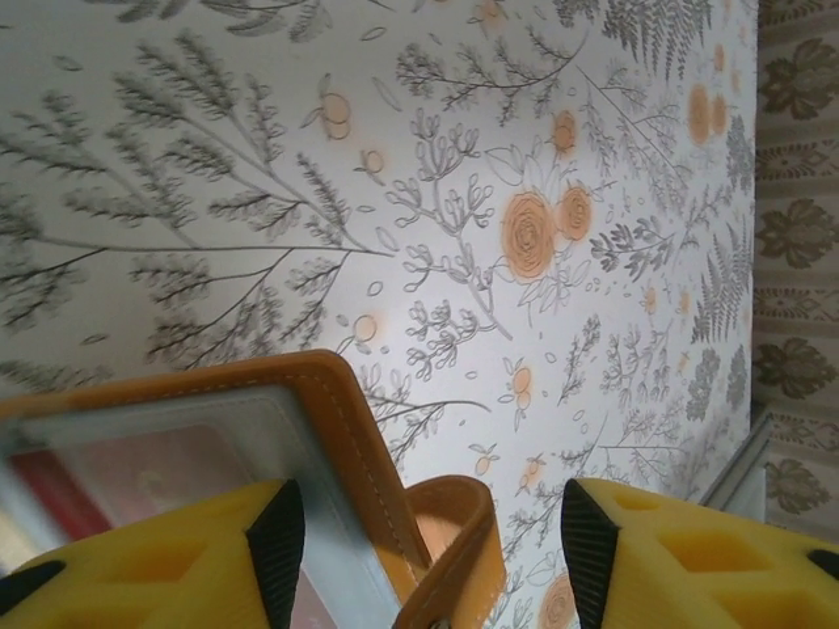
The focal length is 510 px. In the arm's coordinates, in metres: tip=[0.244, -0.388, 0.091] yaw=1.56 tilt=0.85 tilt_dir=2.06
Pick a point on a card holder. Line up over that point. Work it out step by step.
Card holder: at (429, 582)
Where the gripper would land: (433, 502)
Gap right in the image ≈ -0.011 m
Gap up in the image ≈ -0.007 m
Image right, in the arm's axes = (cos(yaw), sin(yaw)) = (cos(1.56), sin(1.56)) = (0.011, 1.000)
Image up, in the arm's axes = (-sin(yaw), cos(yaw)) = (-1.000, 0.011)
Move = gap right × image right + gap up × image up = -0.011 × (0.011, 1.000) + (-0.007) × (-1.000, 0.011) = (0.007, -0.011) m
Target = tip + move = (0.244, -0.388) + (0.007, -0.011) = (0.251, -0.399) m
Distance to move = √(0.007² + (-0.011)²) = 0.013 m
Lined up before the move (within 0.02 m)? 0.013 < 0.02, so yes
